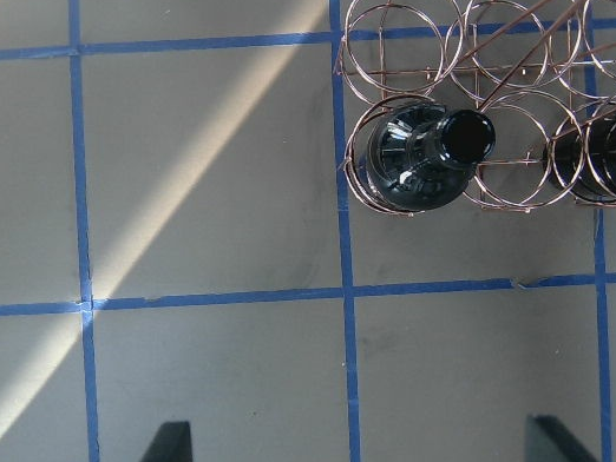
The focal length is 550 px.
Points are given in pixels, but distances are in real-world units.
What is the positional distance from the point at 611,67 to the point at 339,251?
0.31m

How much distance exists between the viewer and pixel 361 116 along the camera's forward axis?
50.5 cm

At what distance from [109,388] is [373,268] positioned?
0.27m

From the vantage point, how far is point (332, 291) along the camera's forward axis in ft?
1.68

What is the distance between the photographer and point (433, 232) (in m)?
0.51

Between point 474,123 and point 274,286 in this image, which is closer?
point 474,123

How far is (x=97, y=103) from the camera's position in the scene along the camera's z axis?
50.9cm

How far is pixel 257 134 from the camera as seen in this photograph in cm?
50.8

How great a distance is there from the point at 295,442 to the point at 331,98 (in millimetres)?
325

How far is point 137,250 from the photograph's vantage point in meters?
0.51

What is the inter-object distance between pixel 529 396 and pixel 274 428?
0.24m

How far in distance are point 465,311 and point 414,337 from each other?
0.05 m

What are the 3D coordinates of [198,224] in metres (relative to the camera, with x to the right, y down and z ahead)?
(-0.102, -0.006, 0.511)

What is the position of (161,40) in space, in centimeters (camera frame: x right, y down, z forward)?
(-13.6, -17.7, 50.7)

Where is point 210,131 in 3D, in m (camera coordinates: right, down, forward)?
(-0.091, -0.093, 0.509)

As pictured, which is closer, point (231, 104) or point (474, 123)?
point (474, 123)

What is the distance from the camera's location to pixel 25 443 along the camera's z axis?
1.700 ft

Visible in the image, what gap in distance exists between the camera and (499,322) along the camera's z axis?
0.51 meters

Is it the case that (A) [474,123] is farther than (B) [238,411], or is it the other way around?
(B) [238,411]

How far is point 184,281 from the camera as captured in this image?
1.682ft

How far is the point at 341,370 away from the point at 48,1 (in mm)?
440
